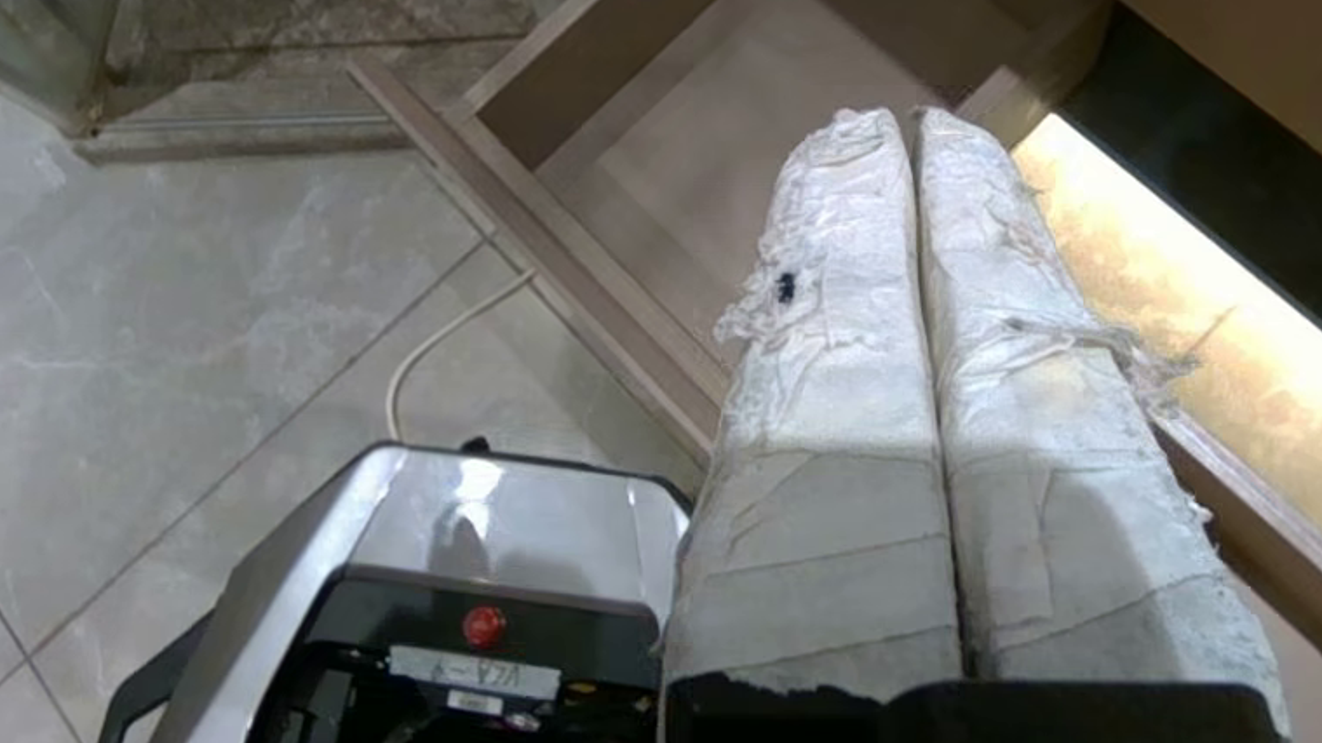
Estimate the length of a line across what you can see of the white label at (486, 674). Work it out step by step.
Real size: about 13.0 cm
Endpoints: (389, 661), (558, 685)
Size in the image = sqrt((558 - 389)^2 + (685 - 661)^2) = 171 px
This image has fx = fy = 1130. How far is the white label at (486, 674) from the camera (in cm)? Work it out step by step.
Distance from the camera = focal length * real size / size in the image = 1130 * 13.0 / 171 = 85.9 cm
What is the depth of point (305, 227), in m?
1.22
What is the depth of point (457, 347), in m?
1.17
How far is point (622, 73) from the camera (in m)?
0.93
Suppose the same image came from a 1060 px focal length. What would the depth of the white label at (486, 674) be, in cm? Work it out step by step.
Distance from the camera = focal length * real size / size in the image = 1060 * 13.0 / 171 = 80.6 cm
